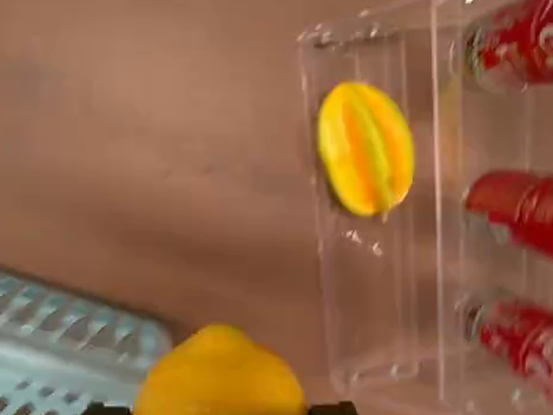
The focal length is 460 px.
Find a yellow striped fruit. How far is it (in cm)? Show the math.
Pixel: (366, 146)
Edges: (342, 83), (389, 210)
Size in the image = √((389 - 342)² + (210 - 83)²) = 135 px
Real size ≈ 10.2 cm
Distance from the camera = focal length × real size / size in the image = 460 × 10.2 / 135 = 34.8 cm
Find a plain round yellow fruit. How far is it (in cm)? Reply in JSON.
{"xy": [219, 399], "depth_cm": 12.7}
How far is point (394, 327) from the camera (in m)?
0.443
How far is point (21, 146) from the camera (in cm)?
35.6
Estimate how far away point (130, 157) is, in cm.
37.0
